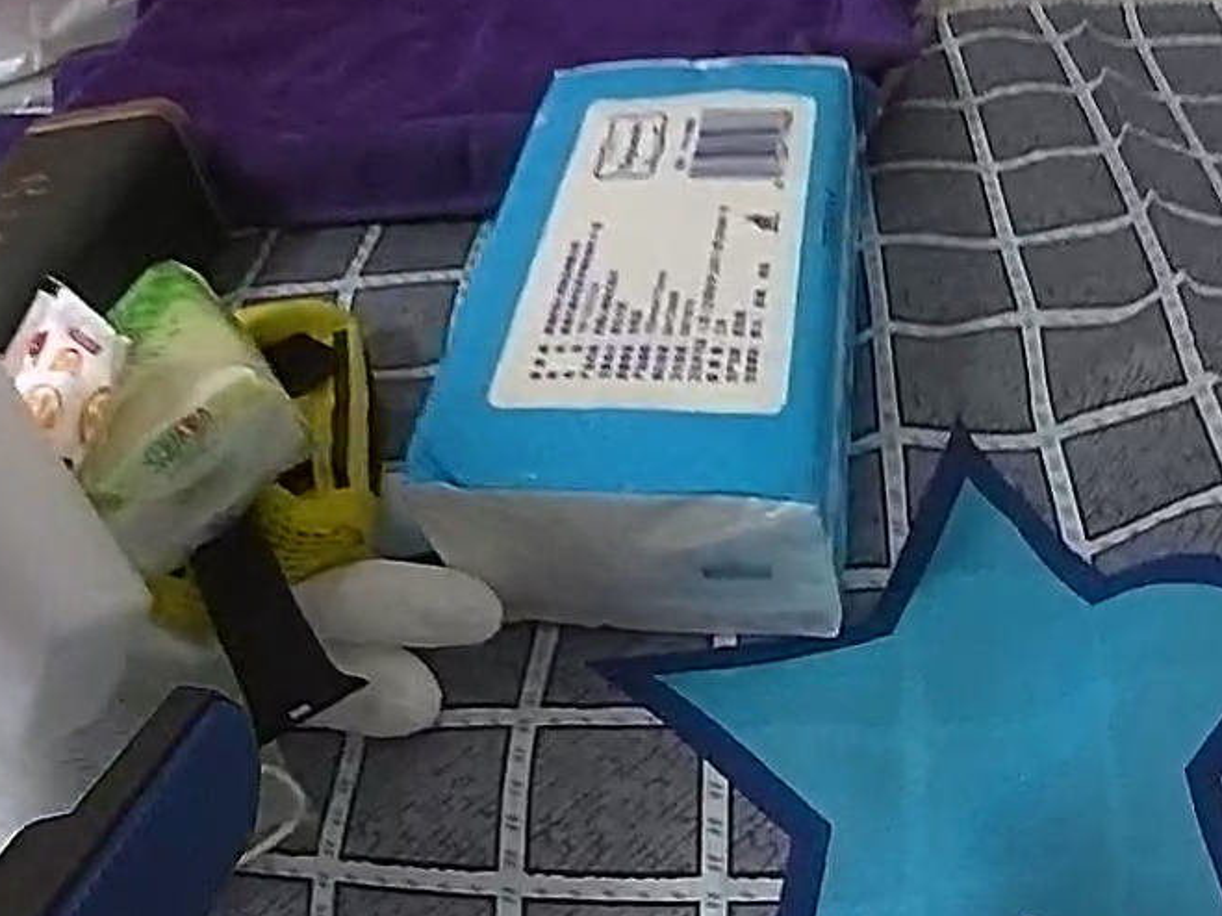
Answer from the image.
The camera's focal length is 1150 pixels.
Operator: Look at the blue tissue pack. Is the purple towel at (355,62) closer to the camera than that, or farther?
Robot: Farther
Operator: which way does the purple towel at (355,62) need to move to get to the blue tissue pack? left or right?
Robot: Right
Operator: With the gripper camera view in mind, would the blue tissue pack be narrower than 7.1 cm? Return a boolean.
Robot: False
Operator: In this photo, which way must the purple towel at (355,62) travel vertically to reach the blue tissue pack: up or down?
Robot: Down
